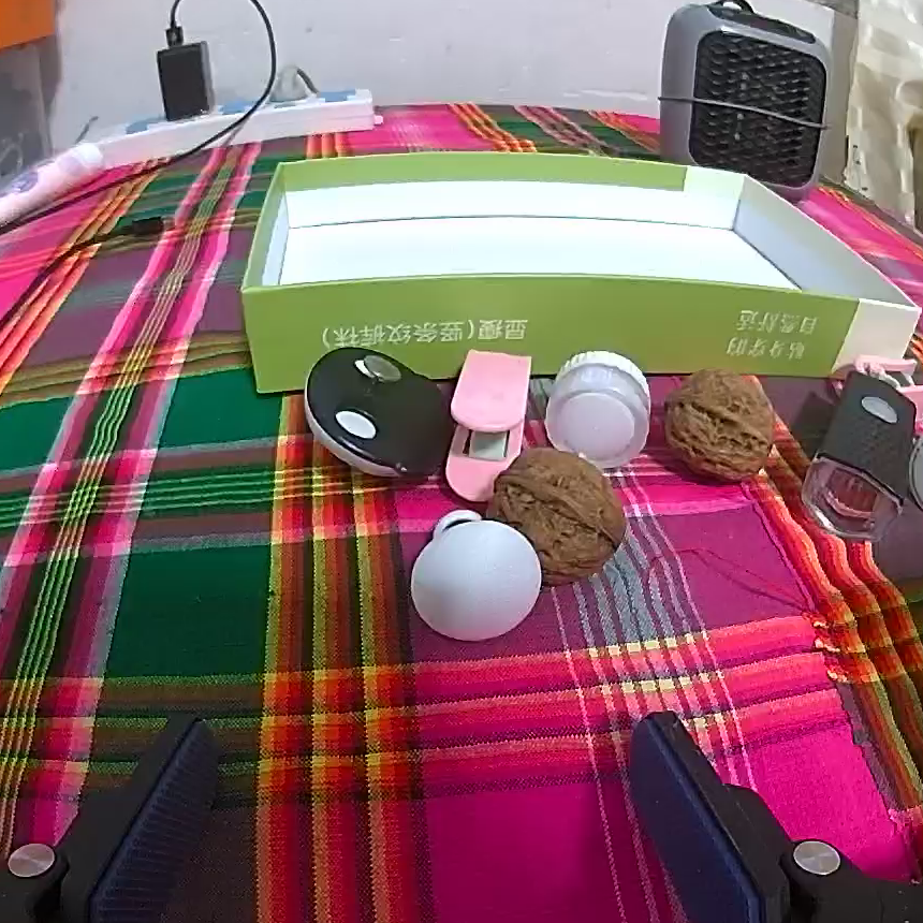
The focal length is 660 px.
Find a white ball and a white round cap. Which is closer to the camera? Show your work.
White ball: pixel (475, 580), depth ≈ 12.3 cm
White round cap: pixel (599, 408), depth ≈ 15.8 cm
Comparison: 12.3 < 15.8
Answer: white ball
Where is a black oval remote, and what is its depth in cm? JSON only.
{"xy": [368, 413], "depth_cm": 15.5}
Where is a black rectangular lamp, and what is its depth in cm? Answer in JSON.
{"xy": [860, 456], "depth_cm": 14.5}
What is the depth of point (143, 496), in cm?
16.7
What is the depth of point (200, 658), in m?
0.134
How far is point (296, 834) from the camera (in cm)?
10.9
